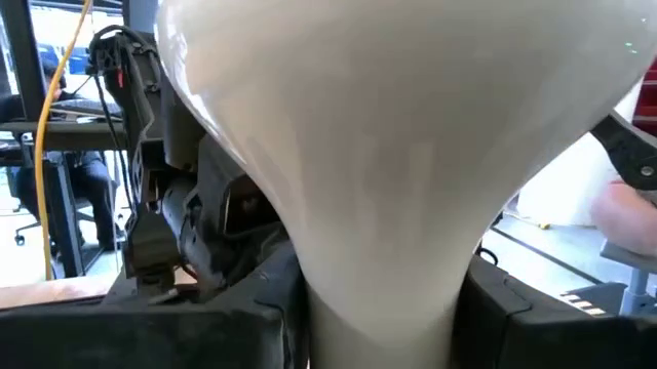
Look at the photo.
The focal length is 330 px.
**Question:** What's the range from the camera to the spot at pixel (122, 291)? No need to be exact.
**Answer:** It's 56 centimeters away.

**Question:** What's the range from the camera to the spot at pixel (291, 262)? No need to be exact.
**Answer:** It's 9 centimeters away.

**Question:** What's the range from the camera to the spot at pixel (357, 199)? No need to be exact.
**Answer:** It's 6 centimeters away.

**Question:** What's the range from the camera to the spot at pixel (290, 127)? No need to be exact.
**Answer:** It's 6 centimeters away.

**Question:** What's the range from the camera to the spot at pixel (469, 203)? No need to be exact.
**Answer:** It's 6 centimeters away.

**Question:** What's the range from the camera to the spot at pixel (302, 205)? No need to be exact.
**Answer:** It's 7 centimeters away.

